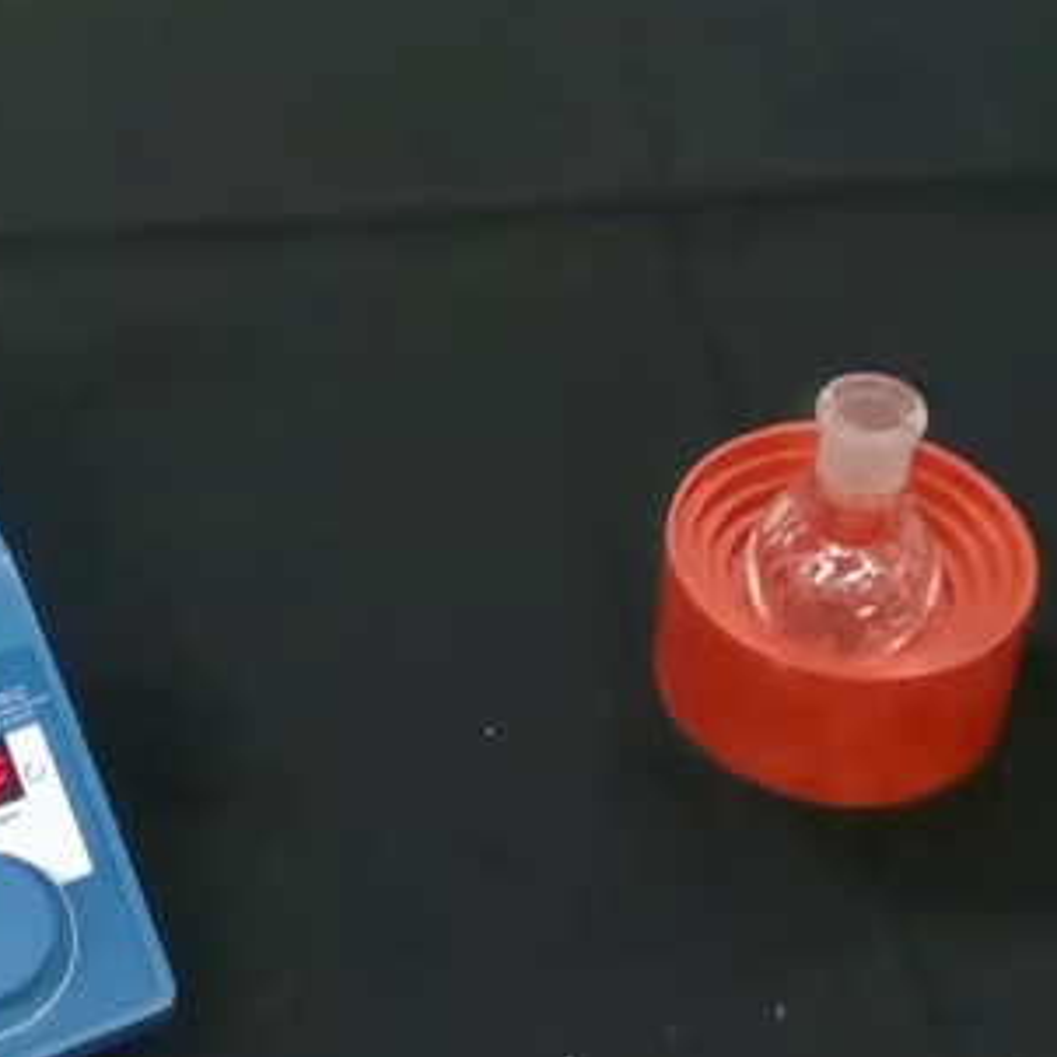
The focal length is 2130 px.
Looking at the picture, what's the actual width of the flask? To grasp the flask, the gripper must open about 0.041 meters.
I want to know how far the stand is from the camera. From the lens, the stand is about 0.531 meters away.
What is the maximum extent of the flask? A ruler laid along the flask would read about 0.078 meters.
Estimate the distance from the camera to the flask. The camera sees the flask at a depth of 0.550 meters.
